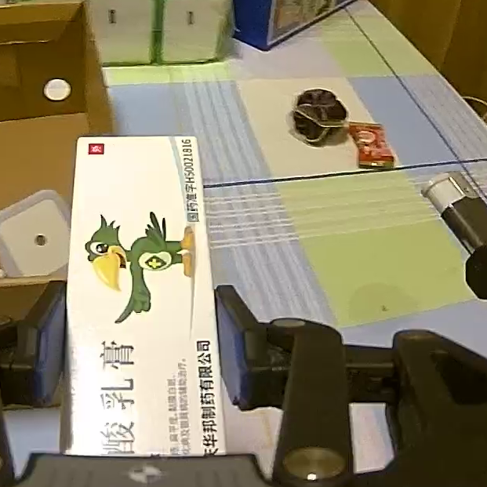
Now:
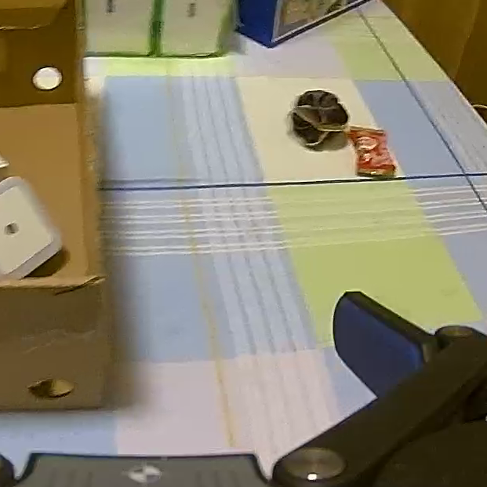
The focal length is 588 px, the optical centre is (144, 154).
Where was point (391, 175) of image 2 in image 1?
[391, 166]
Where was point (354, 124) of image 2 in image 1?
[352, 119]
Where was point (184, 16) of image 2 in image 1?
[183, 24]
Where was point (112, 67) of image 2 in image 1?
[117, 76]
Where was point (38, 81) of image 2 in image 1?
[49, 92]
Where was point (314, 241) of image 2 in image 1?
[324, 231]
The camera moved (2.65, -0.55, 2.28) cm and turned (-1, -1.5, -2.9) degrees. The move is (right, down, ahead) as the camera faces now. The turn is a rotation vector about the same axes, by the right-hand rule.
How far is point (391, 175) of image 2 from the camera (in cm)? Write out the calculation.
In image 1: (391, 166)
Lens distortion: too large to triangulate
Depth by eye ~ 54.9 cm
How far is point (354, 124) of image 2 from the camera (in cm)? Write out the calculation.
In image 1: (352, 119)
Lens distortion: too large to triangulate
Depth by eye ~ 61.1 cm
